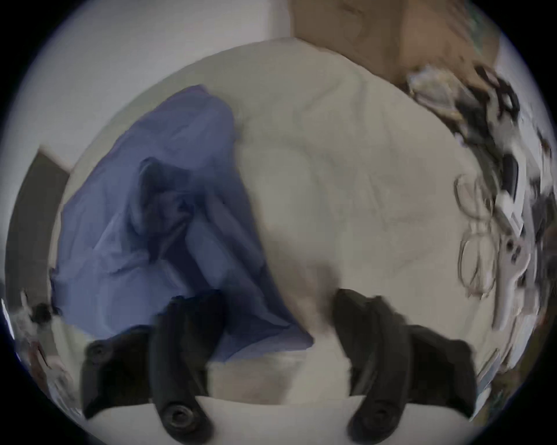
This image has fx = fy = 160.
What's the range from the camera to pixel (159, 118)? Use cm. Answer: Estimated at 19.3 centimeters.
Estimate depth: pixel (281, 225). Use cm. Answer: It's 12.2 centimeters away.
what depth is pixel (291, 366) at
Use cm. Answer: I'd say 8.9 centimeters.
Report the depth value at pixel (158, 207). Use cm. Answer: Looks like 14.8 centimeters.
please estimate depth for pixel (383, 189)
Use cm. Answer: Somewhere near 12.3 centimeters.
